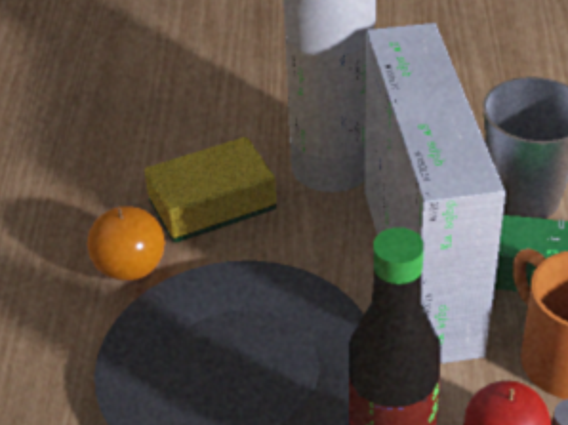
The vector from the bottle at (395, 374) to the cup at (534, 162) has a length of 313 millimeters.
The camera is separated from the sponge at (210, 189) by 1014 millimeters.
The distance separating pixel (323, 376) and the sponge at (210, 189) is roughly 206 millimeters.
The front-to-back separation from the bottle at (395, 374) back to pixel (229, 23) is 544 millimeters.
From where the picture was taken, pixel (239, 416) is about 880 millimeters away.
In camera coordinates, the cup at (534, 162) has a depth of 965 millimeters.
